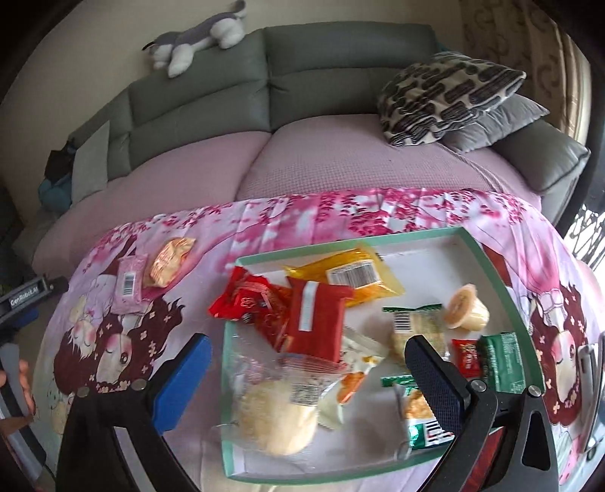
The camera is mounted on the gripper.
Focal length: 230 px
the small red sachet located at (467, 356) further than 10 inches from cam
no
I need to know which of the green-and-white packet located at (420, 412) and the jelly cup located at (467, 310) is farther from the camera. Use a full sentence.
Of the green-and-white packet located at (420, 412) and the jelly cup located at (467, 310), the more distant from the viewpoint is the jelly cup.
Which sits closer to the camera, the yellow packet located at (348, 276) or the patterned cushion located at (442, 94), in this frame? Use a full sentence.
In the depth comparison of the yellow packet located at (348, 276) and the patterned cushion located at (442, 94), the closer one is the yellow packet.
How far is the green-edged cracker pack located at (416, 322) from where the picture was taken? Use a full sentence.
Seen from the camera, the green-edged cracker pack located at (416, 322) lies at a depth of 19.0 centimeters.
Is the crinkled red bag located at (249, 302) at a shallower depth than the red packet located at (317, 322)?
no
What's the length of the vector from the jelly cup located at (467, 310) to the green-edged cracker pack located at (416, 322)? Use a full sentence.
Measured point to point, the jelly cup located at (467, 310) and the green-edged cracker pack located at (416, 322) are 5.1 centimeters apart.
